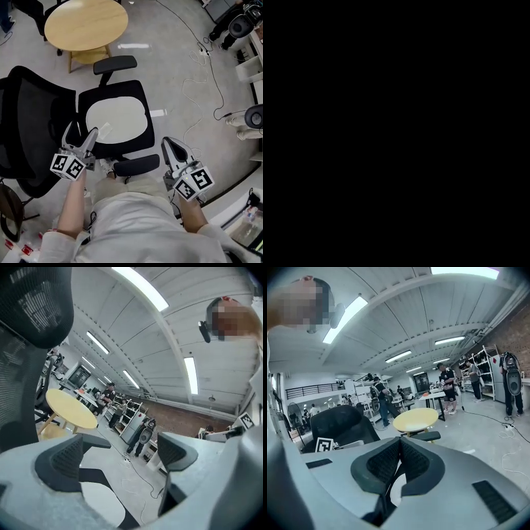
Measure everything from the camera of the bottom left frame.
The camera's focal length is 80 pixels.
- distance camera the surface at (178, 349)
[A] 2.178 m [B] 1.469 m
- [B] 1.469 m
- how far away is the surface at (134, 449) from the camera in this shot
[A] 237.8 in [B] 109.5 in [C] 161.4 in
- [B] 109.5 in
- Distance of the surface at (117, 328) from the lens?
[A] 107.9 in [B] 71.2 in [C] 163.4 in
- [B] 71.2 in
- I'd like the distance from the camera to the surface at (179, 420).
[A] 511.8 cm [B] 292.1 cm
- [B] 292.1 cm
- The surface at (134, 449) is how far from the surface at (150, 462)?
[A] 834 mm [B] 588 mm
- [A] 834 mm
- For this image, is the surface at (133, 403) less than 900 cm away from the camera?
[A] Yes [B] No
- [A] Yes
